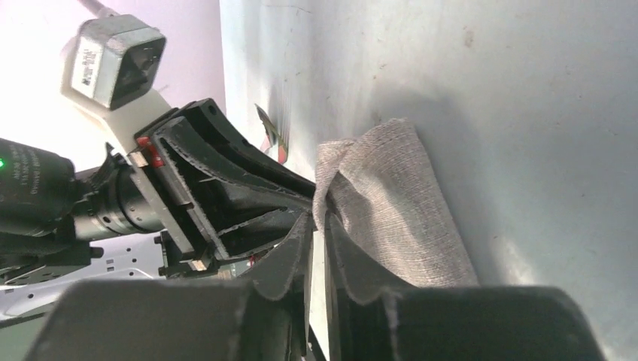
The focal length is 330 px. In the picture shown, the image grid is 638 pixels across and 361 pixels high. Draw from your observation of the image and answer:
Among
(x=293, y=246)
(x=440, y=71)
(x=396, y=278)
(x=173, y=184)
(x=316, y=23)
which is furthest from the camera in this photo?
(x=316, y=23)

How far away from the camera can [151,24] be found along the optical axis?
58.7cm

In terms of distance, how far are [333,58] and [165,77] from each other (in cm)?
54.9

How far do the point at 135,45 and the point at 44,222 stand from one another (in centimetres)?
12.6

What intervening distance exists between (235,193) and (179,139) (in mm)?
50

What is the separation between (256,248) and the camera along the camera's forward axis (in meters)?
0.23

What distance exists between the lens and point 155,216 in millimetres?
217

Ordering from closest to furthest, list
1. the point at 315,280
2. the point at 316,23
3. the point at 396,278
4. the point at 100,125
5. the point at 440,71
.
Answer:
1. the point at 396,278
2. the point at 440,71
3. the point at 100,125
4. the point at 316,23
5. the point at 315,280

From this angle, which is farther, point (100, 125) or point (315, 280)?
point (315, 280)

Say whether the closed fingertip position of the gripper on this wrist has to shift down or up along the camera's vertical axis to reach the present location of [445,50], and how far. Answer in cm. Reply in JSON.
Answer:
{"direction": "up", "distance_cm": 7.1}

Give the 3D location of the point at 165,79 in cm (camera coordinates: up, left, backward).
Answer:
(20.4, 31.5, -64.8)

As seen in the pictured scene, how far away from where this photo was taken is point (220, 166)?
0.20 meters

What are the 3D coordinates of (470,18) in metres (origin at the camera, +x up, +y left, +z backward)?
(0.061, -0.056, -0.120)

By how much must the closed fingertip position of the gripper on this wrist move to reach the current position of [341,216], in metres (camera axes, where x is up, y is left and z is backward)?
(-0.003, -0.013, -0.035)

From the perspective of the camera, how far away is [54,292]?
40.4 centimetres

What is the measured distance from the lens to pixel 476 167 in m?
0.13

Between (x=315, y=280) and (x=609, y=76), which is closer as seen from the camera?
(x=609, y=76)

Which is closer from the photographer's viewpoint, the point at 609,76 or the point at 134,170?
the point at 609,76

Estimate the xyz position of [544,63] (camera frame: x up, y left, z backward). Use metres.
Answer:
(0.036, -0.069, -0.099)

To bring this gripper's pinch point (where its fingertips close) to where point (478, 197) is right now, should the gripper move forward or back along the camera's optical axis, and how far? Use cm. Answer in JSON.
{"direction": "back", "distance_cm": 2.0}

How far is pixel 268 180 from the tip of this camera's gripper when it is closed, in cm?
8.8

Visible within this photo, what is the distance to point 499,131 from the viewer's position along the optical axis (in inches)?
4.59

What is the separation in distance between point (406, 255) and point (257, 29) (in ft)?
1.05

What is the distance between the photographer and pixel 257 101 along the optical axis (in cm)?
41.9

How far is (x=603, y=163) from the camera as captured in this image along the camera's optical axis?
0.09 meters

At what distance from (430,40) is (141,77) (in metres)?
0.16

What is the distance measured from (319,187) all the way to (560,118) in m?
0.11
